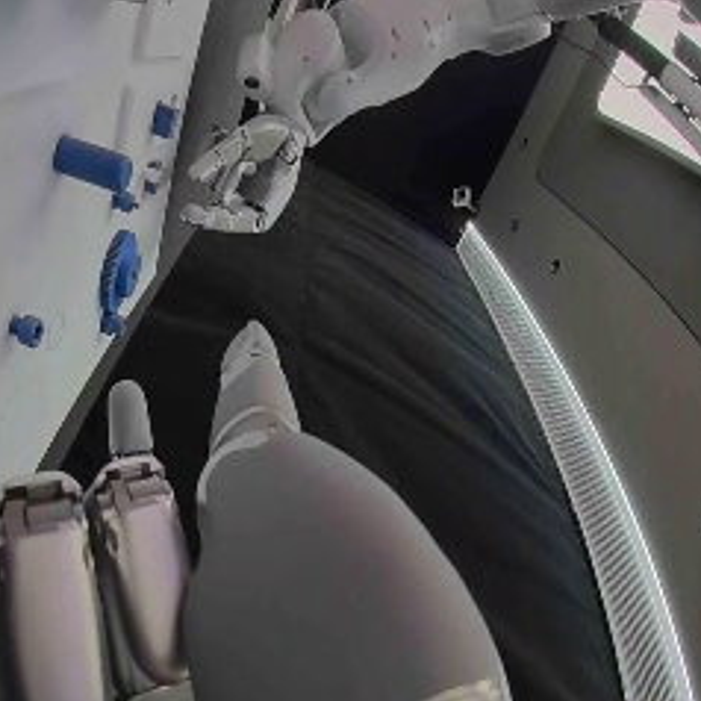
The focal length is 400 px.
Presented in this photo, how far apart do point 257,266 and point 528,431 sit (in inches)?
48.26

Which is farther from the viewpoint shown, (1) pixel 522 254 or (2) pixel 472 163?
(2) pixel 472 163

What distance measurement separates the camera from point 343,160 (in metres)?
3.009

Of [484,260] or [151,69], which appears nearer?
[151,69]

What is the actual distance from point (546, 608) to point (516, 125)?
2980mm

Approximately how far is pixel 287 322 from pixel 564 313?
1.529 meters

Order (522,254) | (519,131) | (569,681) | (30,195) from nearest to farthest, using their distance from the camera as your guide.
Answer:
(30,195), (569,681), (522,254), (519,131)

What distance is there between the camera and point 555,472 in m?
1.534

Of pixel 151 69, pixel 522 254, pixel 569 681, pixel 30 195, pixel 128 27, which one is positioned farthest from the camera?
pixel 522 254

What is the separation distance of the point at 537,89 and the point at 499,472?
8.912 feet

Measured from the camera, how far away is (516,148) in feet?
9.687

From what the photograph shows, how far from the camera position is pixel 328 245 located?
1.800m

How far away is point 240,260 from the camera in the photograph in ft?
4.211

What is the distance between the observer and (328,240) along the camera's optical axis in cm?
185.0

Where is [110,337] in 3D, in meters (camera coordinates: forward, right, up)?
(0.344, -0.233, 0.018)

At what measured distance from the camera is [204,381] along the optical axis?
0.836 metres

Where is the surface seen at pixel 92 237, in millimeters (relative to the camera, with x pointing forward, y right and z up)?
(238, -175, 72)

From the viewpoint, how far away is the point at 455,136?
10.048 ft

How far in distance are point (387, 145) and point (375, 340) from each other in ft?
6.705

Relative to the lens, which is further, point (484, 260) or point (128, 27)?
point (484, 260)

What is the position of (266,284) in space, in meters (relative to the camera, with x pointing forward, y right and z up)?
(1.263, -0.264, 0.174)

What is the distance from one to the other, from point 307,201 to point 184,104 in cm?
182.6

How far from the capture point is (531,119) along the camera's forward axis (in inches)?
112.28
